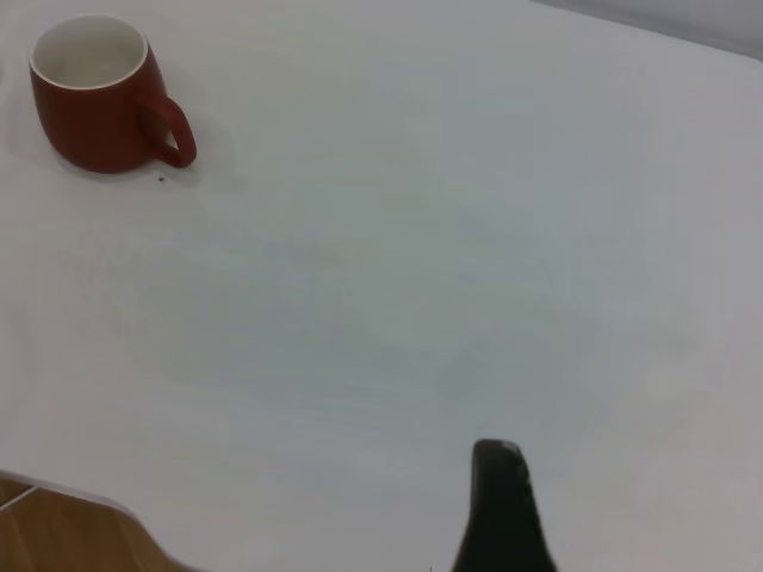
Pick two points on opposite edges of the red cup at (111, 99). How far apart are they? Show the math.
True size ≈ 9.3 cm
Opposite edges: (45, 132), (160, 76)
Size in the image = √((160 - 45)² + (132 - 76)²) = 128 px
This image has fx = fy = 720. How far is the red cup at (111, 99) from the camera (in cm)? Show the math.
Depth = focal length · true size / size in the image = 720 · 9.3 / 128 = 52.3 cm
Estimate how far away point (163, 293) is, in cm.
52.0
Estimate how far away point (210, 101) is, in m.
0.617
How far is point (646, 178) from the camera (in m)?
0.616
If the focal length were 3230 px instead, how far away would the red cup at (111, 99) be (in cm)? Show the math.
Depth = focal length · true size / size in the image = 3230 · 9.3 / 128 = 234.7 cm
